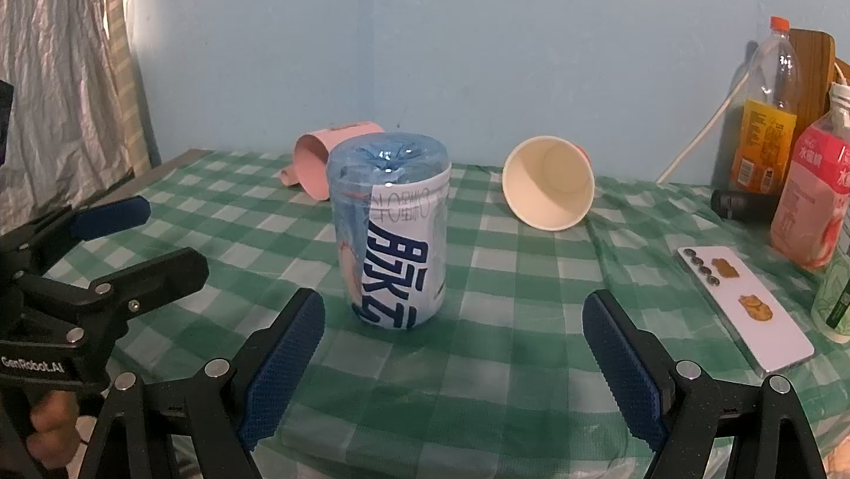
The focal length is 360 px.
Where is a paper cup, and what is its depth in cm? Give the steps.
Position in the image: (549, 184)
Edges: (548, 136), (548, 231)
Size in the image = 231 - 136 = 95 px
Physical size ≈ 9.0 cm
Depth = focal length · physical size / size in the image = 360 · 9.0 / 95 = 34.1 cm
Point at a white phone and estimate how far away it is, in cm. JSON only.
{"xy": [746, 308], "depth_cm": 21.1}
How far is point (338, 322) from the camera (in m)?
0.21
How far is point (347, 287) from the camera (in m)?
0.21
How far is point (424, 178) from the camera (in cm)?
18.0
